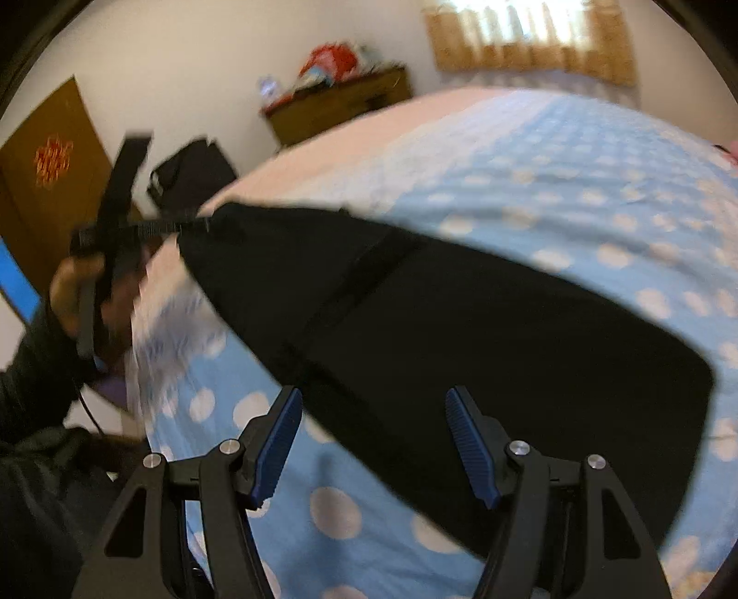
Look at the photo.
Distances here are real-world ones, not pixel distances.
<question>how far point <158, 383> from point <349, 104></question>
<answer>83.1 inches.</answer>
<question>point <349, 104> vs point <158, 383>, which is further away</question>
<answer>Point <349, 104>.</answer>
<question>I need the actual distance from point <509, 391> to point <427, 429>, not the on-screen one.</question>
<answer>1.7 inches.</answer>
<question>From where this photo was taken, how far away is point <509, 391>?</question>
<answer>4.6 inches.</answer>
